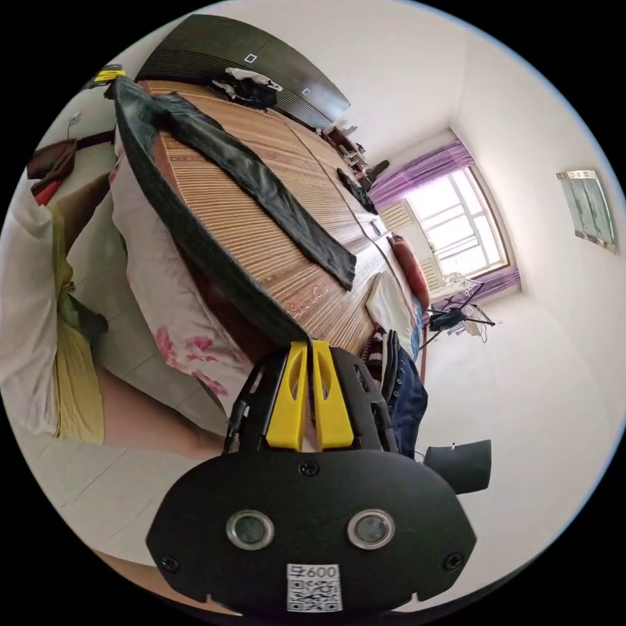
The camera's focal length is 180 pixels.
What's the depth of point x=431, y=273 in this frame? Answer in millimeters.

Along the camera's viewing axis, point x=431, y=273 is 3642 mm out.

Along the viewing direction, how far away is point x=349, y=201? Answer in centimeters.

Seen from the camera, point x=349, y=201 lies at a depth of 110.5 cm.

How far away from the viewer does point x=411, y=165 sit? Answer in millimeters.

The distance between the lens and point x=411, y=165 is 2789 mm.

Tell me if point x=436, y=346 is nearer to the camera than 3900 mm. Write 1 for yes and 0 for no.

1

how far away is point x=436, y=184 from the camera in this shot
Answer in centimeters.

The distance from the camera to point x=436, y=184 is 287.6 cm.

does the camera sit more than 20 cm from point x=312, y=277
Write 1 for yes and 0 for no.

1

